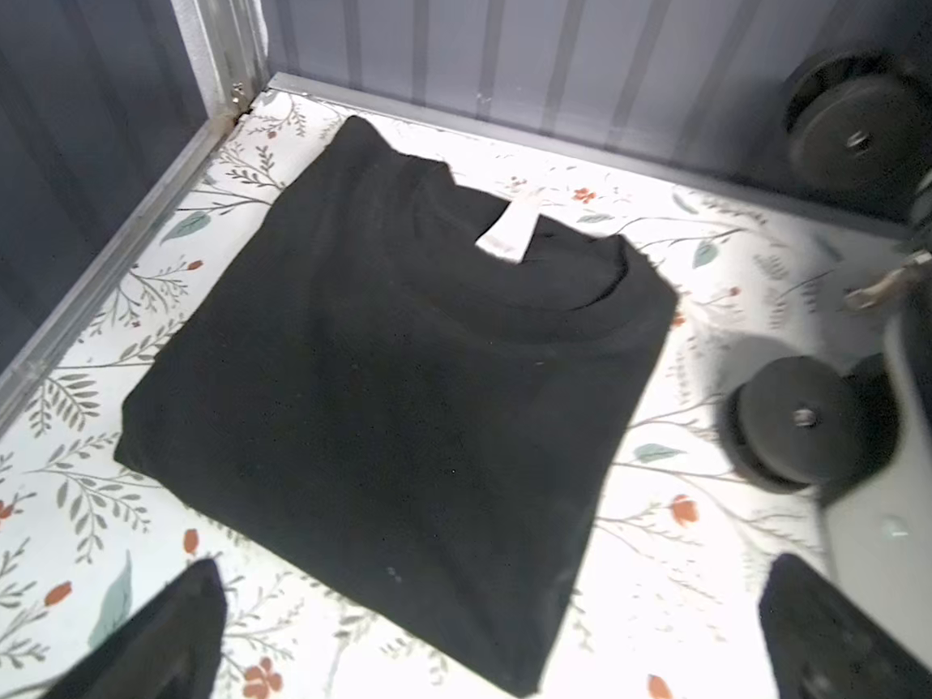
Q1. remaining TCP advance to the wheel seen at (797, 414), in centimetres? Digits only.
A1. 14.9

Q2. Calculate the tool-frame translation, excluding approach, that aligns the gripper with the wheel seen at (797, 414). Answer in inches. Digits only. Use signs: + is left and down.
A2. (-6.1, 3.6)

